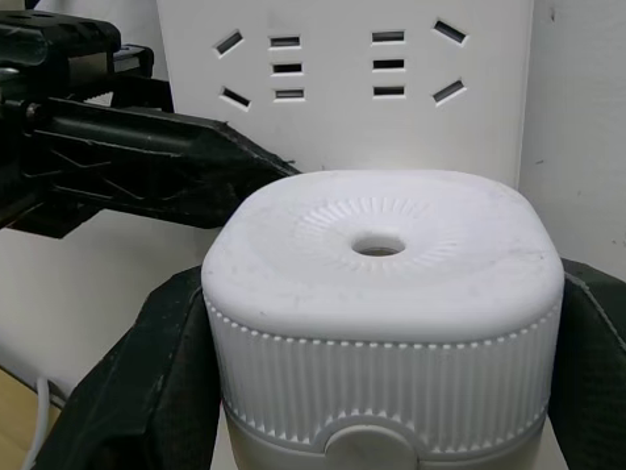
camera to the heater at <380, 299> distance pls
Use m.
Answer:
The depth is 0.067 metres.
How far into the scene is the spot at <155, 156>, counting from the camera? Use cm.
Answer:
11.9 centimetres from the camera.
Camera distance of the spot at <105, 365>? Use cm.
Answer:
That's 6.8 centimetres.
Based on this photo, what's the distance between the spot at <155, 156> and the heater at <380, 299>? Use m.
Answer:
Roughly 0.074 metres.
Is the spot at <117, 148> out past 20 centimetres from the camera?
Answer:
no
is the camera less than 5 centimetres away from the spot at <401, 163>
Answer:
no
